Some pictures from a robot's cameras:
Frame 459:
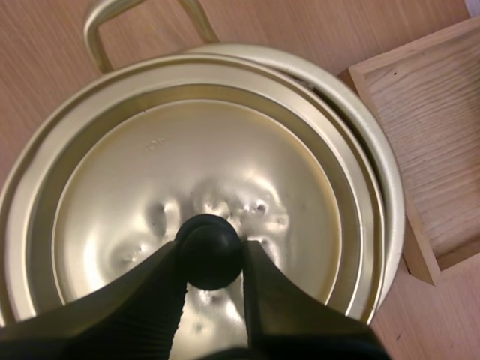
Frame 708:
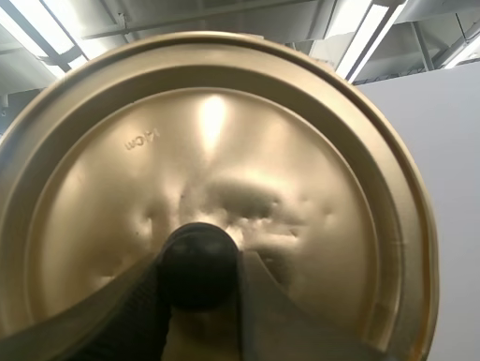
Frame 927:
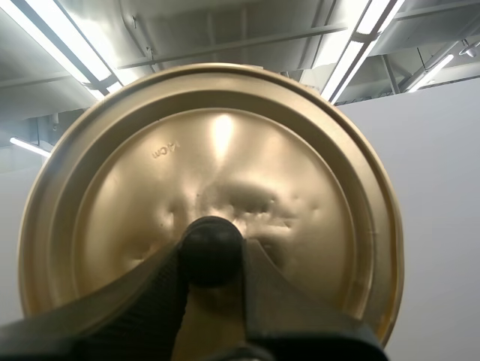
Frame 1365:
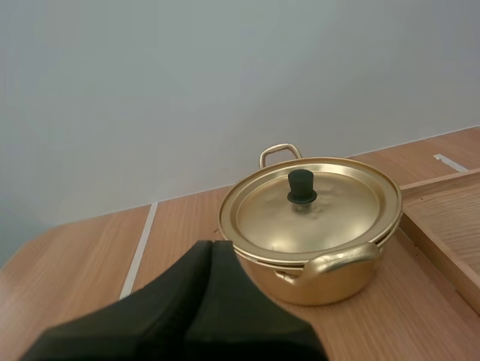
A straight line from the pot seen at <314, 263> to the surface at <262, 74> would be 29.9 cm long.
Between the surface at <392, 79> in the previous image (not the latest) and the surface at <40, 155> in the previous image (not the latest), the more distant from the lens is the surface at <392, 79> in the previous image (not the latest).
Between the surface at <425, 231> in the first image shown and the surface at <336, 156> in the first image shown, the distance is 12.7 cm.
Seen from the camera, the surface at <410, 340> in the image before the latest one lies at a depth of 33.4 cm.
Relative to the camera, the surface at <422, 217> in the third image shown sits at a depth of 37.2 cm.
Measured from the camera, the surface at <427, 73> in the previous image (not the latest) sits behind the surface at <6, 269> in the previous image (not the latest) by 304.6 cm.
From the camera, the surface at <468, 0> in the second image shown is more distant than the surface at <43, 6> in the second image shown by 89.6 cm.
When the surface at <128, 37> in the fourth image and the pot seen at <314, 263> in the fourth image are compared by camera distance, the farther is the surface at <128, 37> in the fourth image.
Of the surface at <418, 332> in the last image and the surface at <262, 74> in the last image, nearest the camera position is the surface at <418, 332> in the last image.
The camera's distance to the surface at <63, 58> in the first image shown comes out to 19.7 cm.
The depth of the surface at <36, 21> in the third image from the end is 167.7 cm.
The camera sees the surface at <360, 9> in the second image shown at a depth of 235.7 cm.
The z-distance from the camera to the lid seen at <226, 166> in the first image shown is 13.8 cm.
